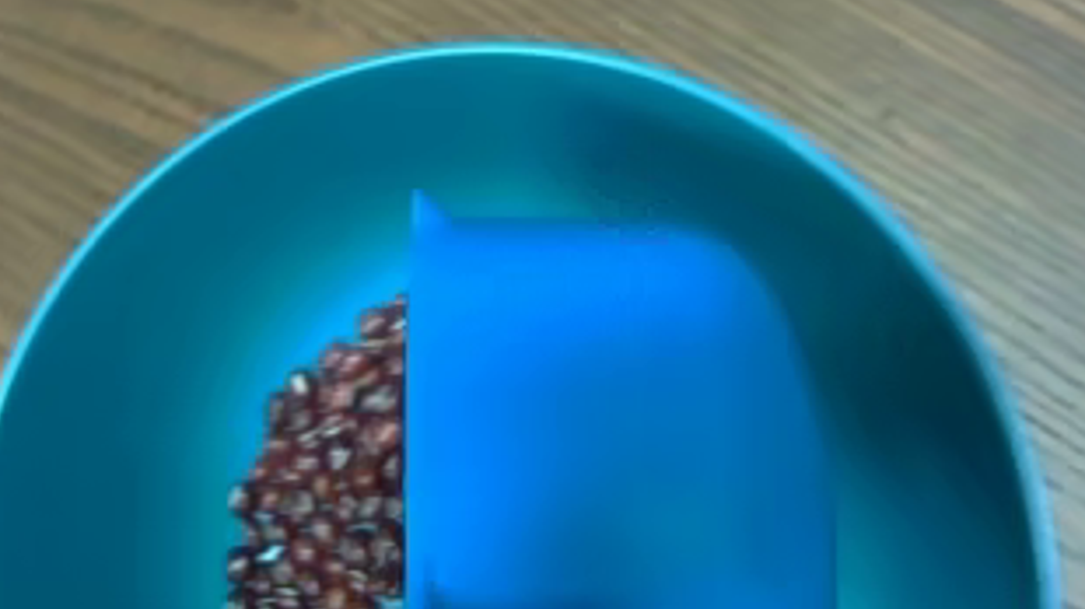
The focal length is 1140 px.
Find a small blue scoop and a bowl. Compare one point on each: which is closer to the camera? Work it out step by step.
Small blue scoop: pixel (617, 491), depth ≈ 11.6 cm
Bowl: pixel (236, 260), depth ≈ 21.7 cm
Compare the depths: 11.6 < 21.7
Closer: small blue scoop
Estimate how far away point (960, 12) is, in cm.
26.9
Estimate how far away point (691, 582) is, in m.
0.114
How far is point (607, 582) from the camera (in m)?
0.113
